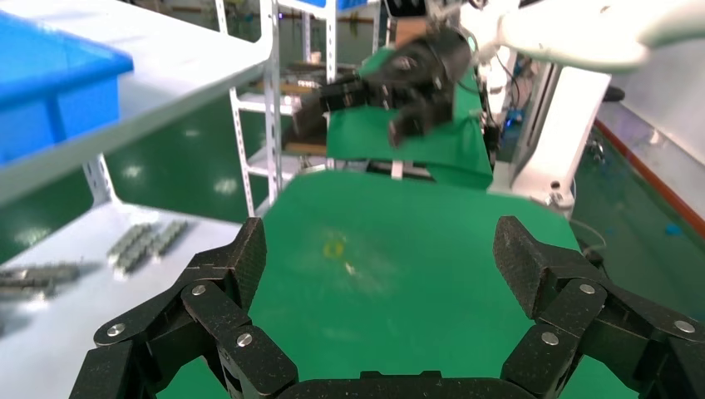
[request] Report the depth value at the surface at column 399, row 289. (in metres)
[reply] 0.551 m
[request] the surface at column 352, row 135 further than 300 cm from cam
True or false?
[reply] False
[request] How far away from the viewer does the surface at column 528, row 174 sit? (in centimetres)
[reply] 185.7 cm
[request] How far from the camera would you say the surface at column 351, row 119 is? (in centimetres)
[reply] 133.7 cm
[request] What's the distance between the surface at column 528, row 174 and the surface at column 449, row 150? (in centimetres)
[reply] 76.2 cm
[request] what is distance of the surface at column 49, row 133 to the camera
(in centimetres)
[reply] 27.2 cm
